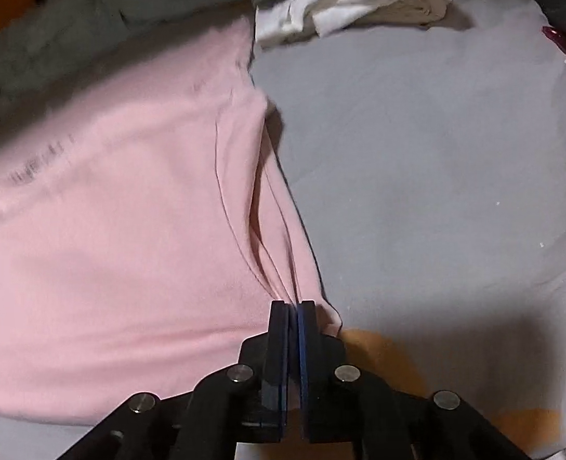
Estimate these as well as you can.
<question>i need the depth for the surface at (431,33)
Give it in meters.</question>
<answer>approximately 0.220 meters</answer>
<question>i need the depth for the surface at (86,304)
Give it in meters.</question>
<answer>approximately 0.147 meters</answer>
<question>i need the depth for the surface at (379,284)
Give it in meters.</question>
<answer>approximately 0.128 meters</answer>
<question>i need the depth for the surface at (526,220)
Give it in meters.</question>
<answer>approximately 0.121 meters</answer>
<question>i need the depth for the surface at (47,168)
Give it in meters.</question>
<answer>approximately 0.245 meters</answer>
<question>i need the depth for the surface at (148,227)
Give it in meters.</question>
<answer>approximately 0.159 meters</answer>
